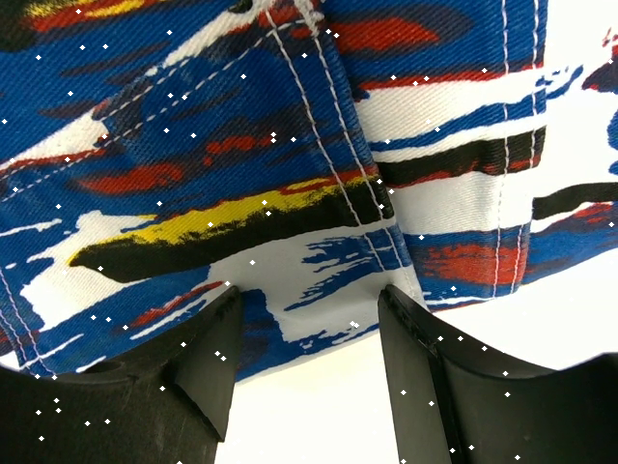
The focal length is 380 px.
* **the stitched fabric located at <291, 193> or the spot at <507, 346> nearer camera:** The stitched fabric located at <291, 193>
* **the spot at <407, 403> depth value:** 9.6 cm
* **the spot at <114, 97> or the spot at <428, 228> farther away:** The spot at <428, 228>
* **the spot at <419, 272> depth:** 14.2 cm
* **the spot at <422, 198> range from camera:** 11.9 cm
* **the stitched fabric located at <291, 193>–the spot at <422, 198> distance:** 4.4 cm
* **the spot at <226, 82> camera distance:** 8.9 cm
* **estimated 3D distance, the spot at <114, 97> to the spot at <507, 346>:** 20.6 cm
